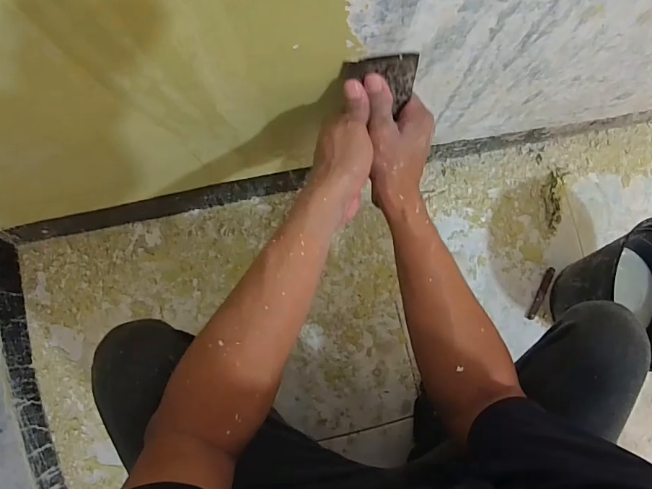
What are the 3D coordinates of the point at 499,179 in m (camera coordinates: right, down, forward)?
(0.325, -0.115, 0.776)

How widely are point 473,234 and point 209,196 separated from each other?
1.511 ft

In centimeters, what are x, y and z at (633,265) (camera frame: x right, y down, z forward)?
(54.3, 5.8, 64.9)

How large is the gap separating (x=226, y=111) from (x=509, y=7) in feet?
0.94

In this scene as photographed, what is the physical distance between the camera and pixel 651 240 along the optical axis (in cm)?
60.1

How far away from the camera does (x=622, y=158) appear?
2.610 ft

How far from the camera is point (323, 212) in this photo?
362 millimetres

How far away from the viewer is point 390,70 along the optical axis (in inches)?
14.99

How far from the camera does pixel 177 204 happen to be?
0.68 m

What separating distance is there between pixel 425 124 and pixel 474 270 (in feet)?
1.41

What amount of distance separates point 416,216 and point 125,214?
503mm

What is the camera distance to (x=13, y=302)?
657 millimetres

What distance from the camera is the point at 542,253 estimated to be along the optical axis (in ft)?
2.51

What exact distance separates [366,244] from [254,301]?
0.43m

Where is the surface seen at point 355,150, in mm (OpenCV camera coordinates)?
(25, -79, 369)

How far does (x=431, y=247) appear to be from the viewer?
16.02 inches

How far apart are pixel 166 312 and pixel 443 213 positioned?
0.51 meters

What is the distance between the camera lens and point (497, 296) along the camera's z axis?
0.75 meters
